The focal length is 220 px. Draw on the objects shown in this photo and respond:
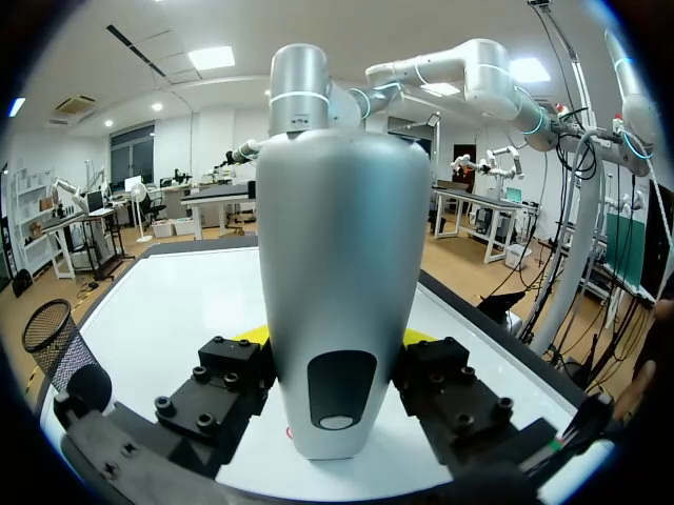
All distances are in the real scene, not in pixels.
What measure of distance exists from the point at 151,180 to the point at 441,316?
6.119m

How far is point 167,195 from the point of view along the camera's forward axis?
3.017 meters

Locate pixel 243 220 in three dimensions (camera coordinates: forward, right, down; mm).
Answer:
(3914, -1743, -474)

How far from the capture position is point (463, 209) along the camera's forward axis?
524.7 centimetres

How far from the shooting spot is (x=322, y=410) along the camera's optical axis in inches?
3.00

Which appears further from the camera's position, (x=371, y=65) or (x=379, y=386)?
(x=371, y=65)

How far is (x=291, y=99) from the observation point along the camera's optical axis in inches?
10.72

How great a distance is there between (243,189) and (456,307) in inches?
67.33

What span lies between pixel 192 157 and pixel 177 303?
212.23 inches

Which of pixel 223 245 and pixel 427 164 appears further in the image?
pixel 223 245

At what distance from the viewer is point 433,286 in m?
0.361

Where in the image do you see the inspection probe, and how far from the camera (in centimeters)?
(337, 274), 6.1 centimeters

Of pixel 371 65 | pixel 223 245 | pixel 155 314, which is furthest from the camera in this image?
pixel 371 65

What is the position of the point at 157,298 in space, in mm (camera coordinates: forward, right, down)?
(269, -293, 86)

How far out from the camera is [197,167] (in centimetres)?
423.5

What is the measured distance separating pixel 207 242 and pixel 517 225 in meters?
5.016

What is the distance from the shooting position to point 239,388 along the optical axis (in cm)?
6.0

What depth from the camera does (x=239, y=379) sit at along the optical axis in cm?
6.2
